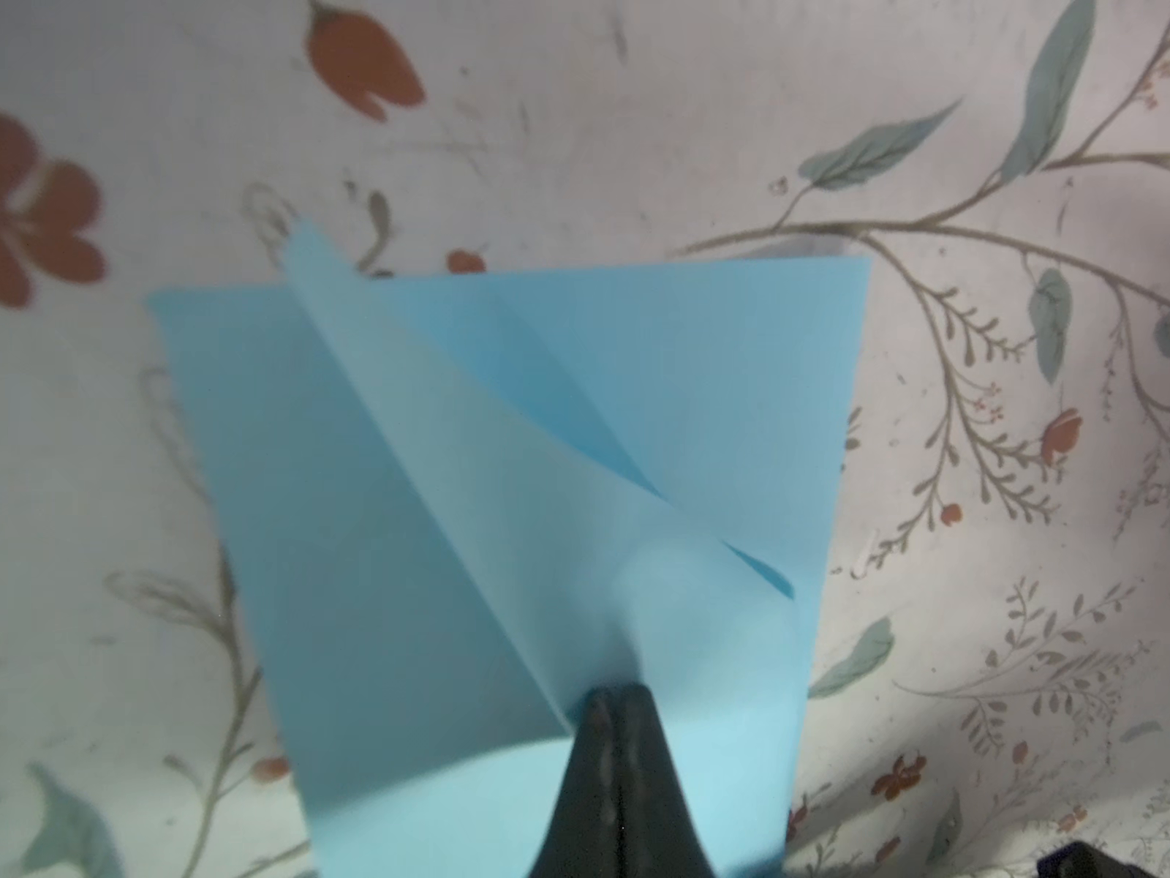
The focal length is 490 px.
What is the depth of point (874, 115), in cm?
7.4
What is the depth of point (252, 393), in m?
0.063
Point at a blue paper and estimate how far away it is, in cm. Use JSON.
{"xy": [524, 470], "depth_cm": 7.6}
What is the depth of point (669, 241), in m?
0.072
